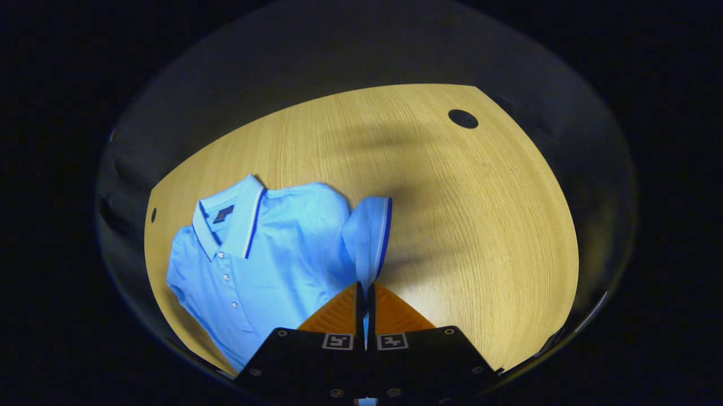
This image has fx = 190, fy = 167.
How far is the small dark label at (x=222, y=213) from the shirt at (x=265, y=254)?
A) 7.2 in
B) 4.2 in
B

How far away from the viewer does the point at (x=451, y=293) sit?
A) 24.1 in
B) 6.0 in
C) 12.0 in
B

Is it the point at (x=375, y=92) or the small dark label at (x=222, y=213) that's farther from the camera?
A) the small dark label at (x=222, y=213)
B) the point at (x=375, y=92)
B

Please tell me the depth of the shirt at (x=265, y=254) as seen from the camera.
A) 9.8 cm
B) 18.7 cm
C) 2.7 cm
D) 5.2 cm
B

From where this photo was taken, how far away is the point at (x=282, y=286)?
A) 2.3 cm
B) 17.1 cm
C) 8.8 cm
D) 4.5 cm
B

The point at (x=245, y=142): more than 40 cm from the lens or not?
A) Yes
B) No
B

